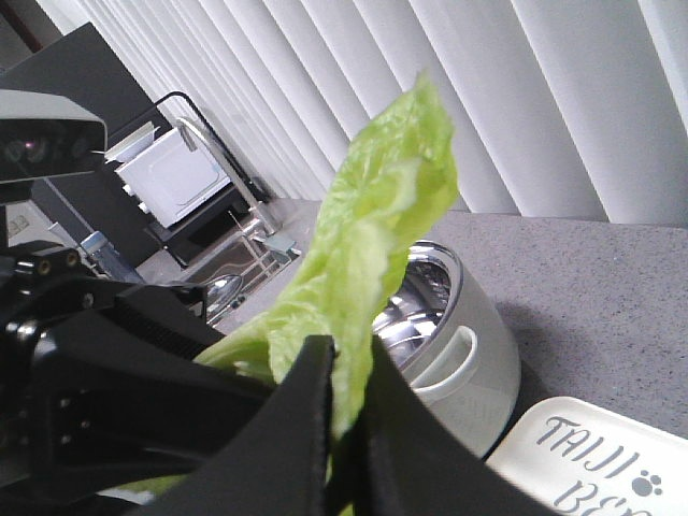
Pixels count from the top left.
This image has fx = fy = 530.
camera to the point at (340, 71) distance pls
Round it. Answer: The z-distance from the camera to the point at (340, 71) is 0.92 m.
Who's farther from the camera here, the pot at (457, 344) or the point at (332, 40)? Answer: Measured from the camera, the farther of the pot at (457, 344) and the point at (332, 40) is the point at (332, 40).
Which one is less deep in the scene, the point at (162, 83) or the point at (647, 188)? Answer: Between the point at (162, 83) and the point at (647, 188), the one closer to the camera is the point at (647, 188).
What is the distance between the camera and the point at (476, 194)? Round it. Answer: In this image, the depth of the point at (476, 194) is roughly 0.84 m.
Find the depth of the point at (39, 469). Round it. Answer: Measured from the camera, the point at (39, 469) is 0.16 m away.
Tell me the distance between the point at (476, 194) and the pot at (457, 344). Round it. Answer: The segment joining the point at (476, 194) and the pot at (457, 344) has a length of 0.46 m.
